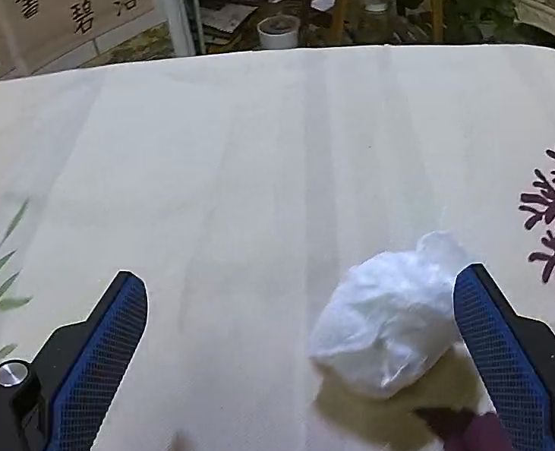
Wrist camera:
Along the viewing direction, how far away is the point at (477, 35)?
110.5 cm.
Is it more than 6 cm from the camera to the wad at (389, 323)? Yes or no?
Yes.
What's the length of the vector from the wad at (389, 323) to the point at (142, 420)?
8.7 cm.
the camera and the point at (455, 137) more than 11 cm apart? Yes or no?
Yes.
